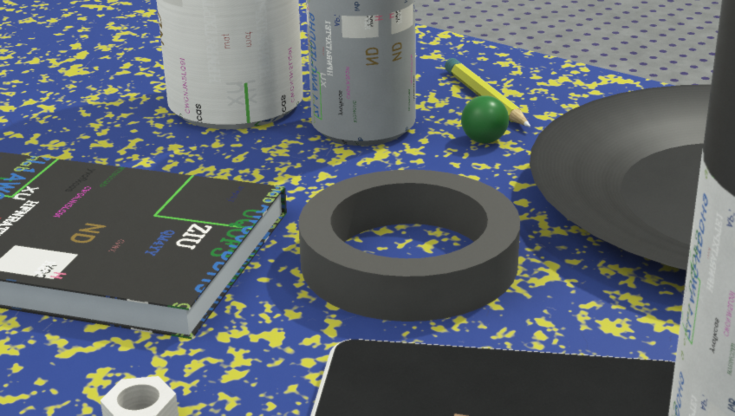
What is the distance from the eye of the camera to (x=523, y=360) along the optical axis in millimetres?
487

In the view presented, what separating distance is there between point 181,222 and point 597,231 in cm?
20.4

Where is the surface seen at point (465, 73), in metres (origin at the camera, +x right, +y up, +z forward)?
(0.065, 0.089, 0.769)

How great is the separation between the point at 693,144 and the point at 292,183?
0.234 meters

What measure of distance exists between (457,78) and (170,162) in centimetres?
21.2

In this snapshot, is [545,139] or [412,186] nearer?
[412,186]

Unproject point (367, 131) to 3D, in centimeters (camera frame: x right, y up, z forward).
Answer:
(0.0, 4.5, 68.4)

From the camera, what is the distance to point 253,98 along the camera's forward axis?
2.319 ft

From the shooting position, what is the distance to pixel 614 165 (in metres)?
0.650

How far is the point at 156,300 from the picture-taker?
51.8cm

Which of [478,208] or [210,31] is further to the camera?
[210,31]

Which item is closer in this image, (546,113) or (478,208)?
(478,208)

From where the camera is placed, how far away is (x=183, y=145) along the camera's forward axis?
701 millimetres

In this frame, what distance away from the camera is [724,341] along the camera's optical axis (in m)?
0.315

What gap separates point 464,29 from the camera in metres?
3.318

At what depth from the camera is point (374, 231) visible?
0.602m

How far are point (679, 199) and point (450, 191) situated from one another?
12.6 cm
